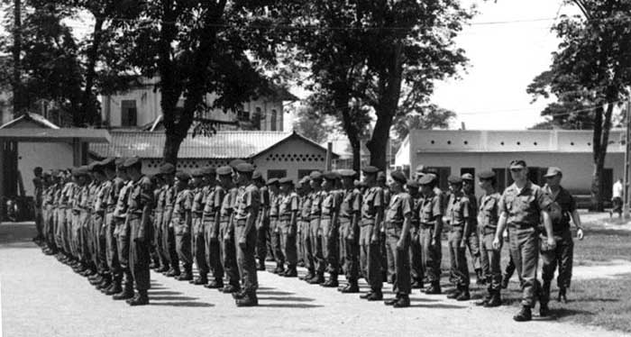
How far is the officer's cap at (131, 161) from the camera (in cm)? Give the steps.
Edge pixels: (122, 164), (140, 158)
Real size ~ 25.5 cm
Apparent size = sqrt((140 - 122)**2 + (164 - 158)**2) = 19 px
Focal length ~ 880 px
Depth = focal length * real size / apparent size = 880 * 25.5 / 19 = 1181.1 cm
